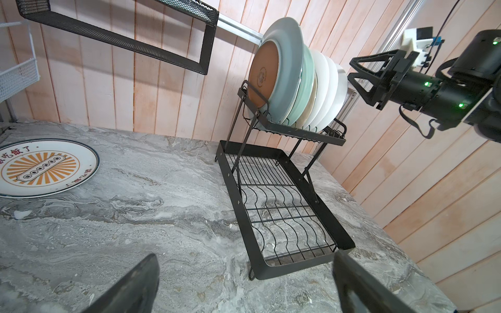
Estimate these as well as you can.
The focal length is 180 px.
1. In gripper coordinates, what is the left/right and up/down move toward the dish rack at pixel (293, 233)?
13.9 cm right, 30.2 cm down
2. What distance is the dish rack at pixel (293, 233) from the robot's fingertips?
approx. 44.5 cm
